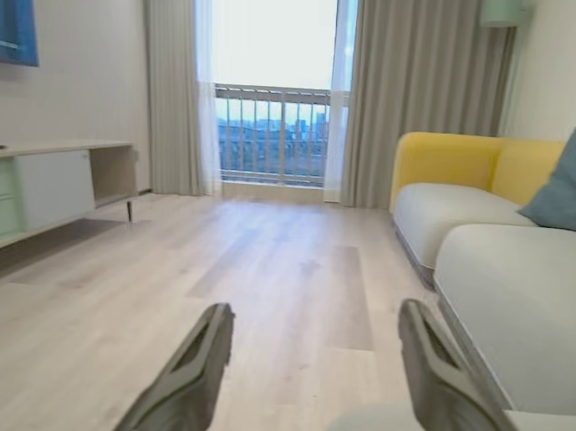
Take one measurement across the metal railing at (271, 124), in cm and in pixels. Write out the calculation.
Real span ≈ 88.3 cm
Endpoints: (268, 183), (273, 87)
Apparent span = √((273 − 268)² + (183 − 87)²) = 96 px
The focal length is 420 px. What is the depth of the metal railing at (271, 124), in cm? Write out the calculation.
Depth = focal length × real span ÷ apparent span = 420 × 88.3 ÷ 96 = 386.3 cm
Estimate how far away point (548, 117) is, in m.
2.829
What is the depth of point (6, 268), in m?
1.795
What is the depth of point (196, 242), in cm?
236.2
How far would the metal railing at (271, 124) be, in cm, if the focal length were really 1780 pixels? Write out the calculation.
Depth = focal length × real span ÷ apparent span = 1780 × 88.3 ÷ 96 = 1637.2 cm
